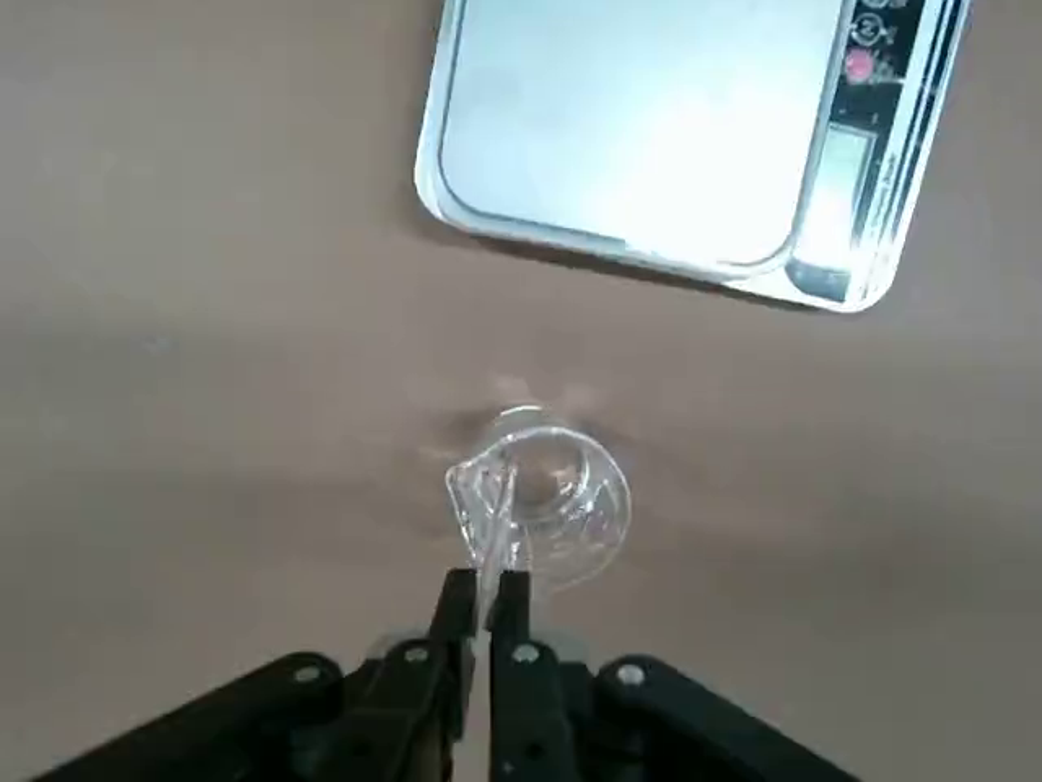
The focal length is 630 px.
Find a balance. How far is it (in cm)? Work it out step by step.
Position in the image: (635, 131)
Edges: (432, 73), (927, 161)
Size in the image = sqrt((927 - 432)^2 + (161 - 73)^2) = 503 px
Actual size ≈ 20.2 cm
Depth = focal length * actual size / size in the image = 630 * 20.2 / 503 = 25.3 cm
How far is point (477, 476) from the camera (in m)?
0.24
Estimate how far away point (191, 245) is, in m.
0.26
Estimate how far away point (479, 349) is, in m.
0.28
